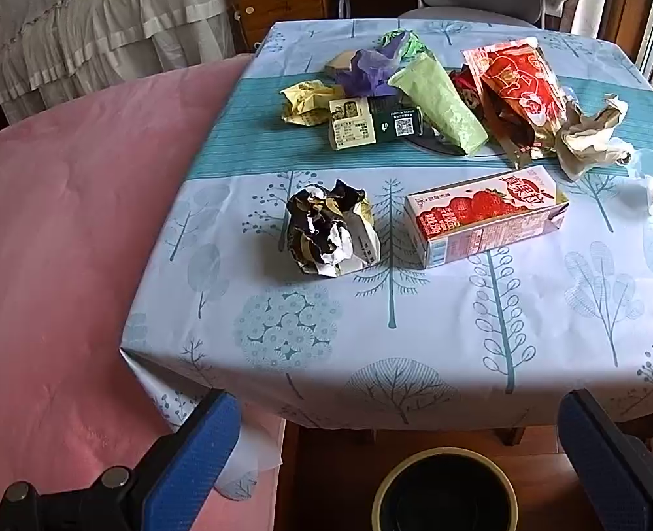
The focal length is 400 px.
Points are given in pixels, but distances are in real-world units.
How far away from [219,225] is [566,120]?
0.373 m

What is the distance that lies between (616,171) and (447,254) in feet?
0.790

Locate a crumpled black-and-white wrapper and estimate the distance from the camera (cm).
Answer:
(330,231), 30.1 cm

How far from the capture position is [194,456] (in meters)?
0.087

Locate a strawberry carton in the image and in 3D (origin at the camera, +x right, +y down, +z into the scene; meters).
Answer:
[484,223], at (0.119, -0.032, 0.288)

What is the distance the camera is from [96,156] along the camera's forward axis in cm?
79.5

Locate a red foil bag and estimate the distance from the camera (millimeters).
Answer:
(518, 84), 361 millimeters

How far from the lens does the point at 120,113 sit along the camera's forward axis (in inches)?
34.90

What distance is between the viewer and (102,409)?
447 millimetres

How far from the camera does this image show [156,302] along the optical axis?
35.1cm

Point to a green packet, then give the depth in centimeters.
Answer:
[440,101], 37.6 centimeters

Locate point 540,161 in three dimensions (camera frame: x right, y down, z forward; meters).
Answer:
(0.220, -0.113, 0.369)

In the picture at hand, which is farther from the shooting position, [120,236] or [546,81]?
[120,236]

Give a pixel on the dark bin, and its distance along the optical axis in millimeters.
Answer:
(444,512), 684 millimeters

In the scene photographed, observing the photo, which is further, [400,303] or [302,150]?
[302,150]

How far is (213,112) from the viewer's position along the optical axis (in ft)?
2.554

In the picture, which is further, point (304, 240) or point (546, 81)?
point (546, 81)

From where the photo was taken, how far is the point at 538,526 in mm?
646

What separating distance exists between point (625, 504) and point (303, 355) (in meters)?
0.252

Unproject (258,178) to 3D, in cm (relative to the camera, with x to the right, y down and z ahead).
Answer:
(-7.4, -9.3, 42.0)

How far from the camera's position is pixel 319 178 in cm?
40.2

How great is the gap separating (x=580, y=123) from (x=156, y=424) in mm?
576
